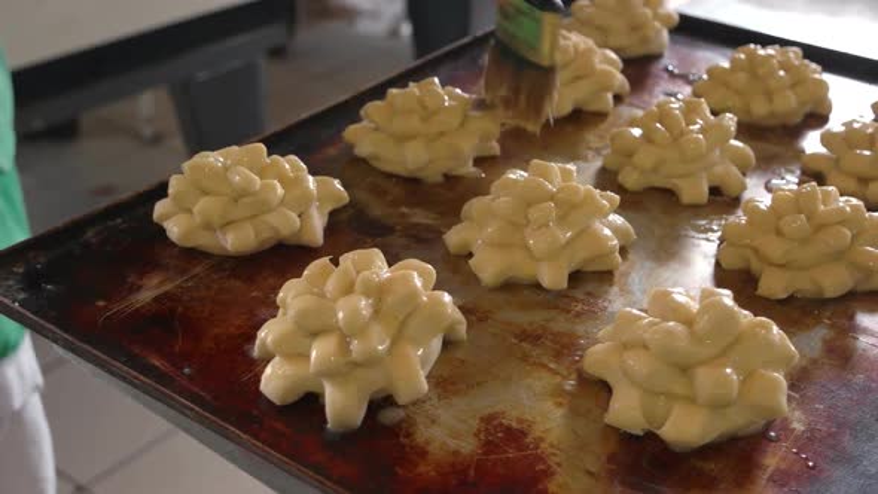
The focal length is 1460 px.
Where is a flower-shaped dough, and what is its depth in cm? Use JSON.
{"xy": [692, 368], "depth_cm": 75.8}
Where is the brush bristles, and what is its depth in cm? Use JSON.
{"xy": [520, 88], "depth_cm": 92.7}
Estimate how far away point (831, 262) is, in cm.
86.0
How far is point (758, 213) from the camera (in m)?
0.88
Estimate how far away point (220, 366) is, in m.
0.79
